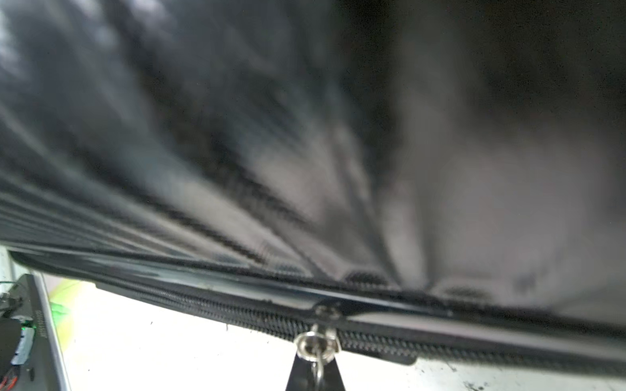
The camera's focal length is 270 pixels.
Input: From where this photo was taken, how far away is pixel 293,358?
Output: approx. 197 mm
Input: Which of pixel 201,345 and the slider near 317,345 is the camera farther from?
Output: pixel 201,345
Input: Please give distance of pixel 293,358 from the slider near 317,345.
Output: approx. 129 mm
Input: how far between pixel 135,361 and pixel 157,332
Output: approx. 30 mm
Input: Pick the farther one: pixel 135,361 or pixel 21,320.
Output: pixel 21,320
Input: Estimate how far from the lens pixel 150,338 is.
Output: approx. 247 mm
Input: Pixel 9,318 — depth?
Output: approx. 306 mm
